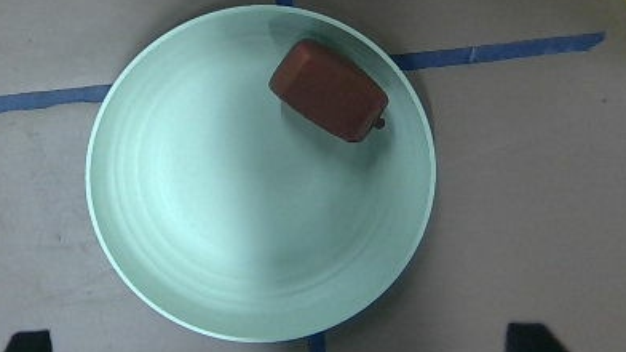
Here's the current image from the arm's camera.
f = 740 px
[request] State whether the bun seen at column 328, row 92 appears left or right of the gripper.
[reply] Right.
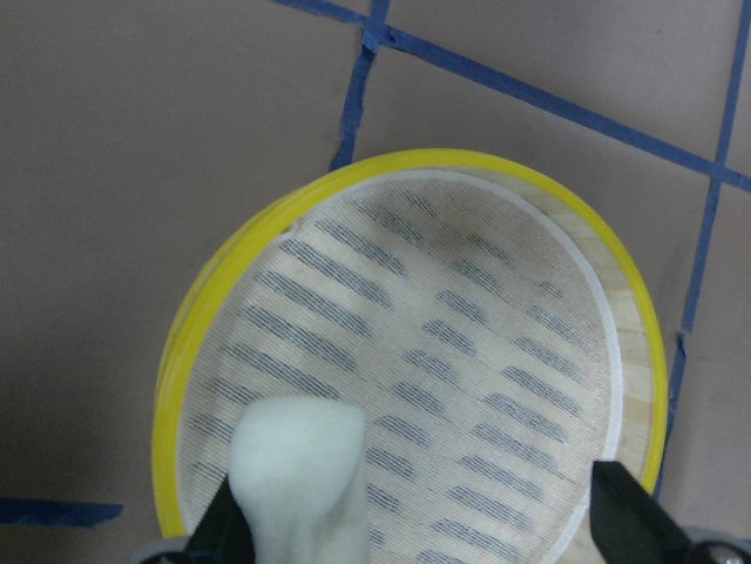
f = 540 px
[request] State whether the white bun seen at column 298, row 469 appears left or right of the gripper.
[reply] Left.
